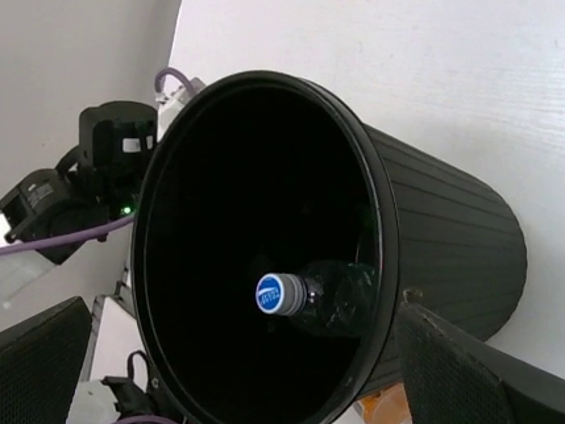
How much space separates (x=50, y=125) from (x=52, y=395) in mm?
824

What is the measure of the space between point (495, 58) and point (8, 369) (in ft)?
1.633

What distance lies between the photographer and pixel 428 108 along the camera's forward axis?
1.760ft

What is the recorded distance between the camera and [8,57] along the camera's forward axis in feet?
2.559

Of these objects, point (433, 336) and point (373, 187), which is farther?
point (373, 187)

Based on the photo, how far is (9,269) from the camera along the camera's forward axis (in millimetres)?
469

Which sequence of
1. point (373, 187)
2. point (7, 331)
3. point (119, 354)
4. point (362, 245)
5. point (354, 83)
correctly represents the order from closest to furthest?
1. point (7, 331)
2. point (373, 187)
3. point (362, 245)
4. point (354, 83)
5. point (119, 354)

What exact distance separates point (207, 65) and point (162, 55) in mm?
184

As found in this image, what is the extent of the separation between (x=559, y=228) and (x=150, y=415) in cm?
54.1

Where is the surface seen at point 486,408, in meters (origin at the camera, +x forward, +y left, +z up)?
(0.087, -0.035, -0.034)

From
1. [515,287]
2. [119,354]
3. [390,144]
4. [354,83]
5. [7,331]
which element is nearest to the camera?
[7,331]

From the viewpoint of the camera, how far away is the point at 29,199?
469mm

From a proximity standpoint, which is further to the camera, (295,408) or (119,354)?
(119,354)

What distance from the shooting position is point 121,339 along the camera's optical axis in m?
0.924

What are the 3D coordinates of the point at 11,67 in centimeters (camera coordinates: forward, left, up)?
(78.7, 41.6, 22.1)

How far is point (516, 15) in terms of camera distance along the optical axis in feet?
1.580

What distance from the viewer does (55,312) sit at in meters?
0.126

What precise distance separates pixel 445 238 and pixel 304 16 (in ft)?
1.435

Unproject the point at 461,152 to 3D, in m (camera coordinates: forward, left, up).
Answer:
(0.508, -0.173, 0.057)

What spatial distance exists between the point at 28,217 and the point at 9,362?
1.325 ft

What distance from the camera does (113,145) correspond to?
0.477 meters

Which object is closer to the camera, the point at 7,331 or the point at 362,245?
the point at 7,331

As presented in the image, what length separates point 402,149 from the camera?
32.7cm
